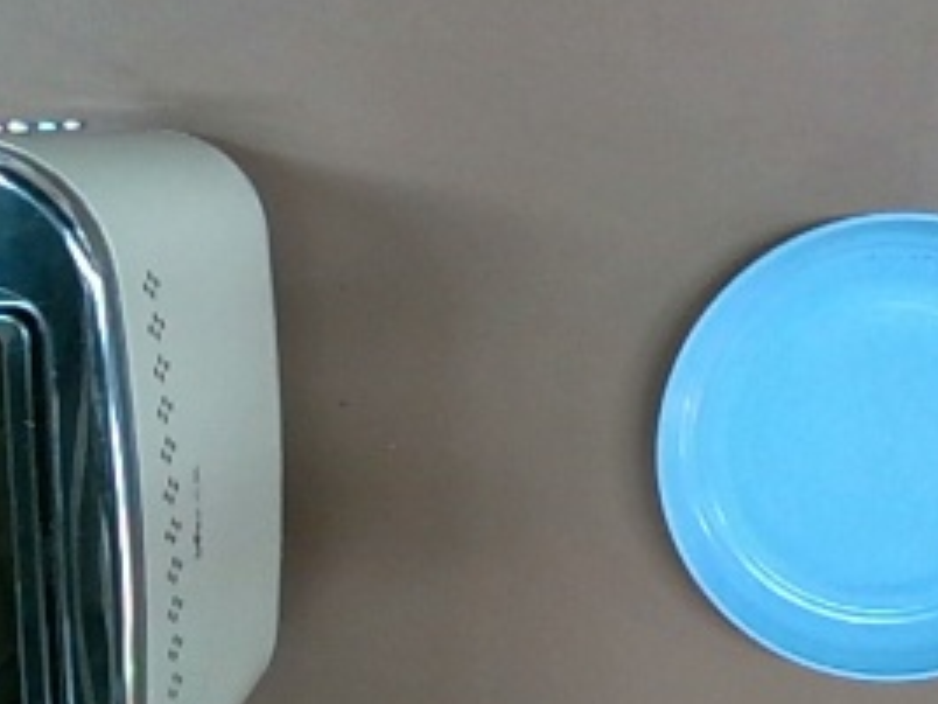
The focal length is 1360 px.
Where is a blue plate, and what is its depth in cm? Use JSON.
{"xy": [901, 408], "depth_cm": 57.2}
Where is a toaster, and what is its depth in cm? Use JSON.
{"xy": [22, 309], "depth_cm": 38.4}
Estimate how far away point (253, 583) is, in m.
0.525
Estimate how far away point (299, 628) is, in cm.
58.9
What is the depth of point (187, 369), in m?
0.444
